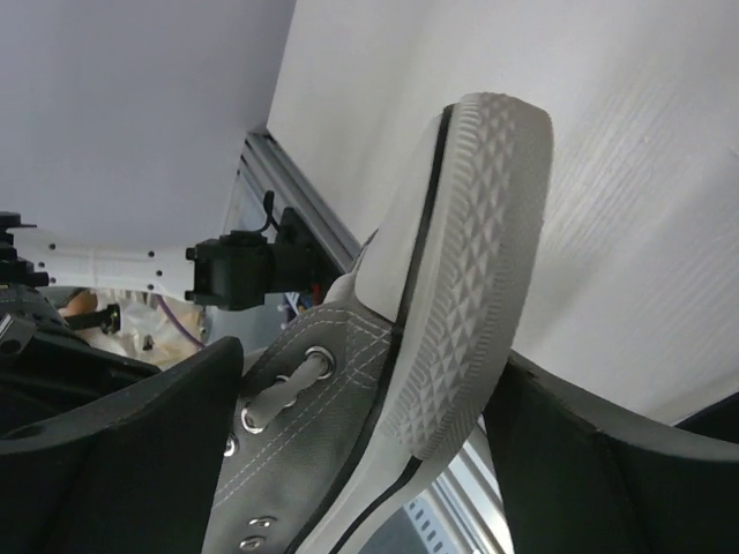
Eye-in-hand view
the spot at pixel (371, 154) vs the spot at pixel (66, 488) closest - the spot at pixel (66, 488)
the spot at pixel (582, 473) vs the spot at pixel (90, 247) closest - the spot at pixel (582, 473)
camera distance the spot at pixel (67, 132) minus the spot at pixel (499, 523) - 25.4 cm
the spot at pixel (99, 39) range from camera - 56.8 cm
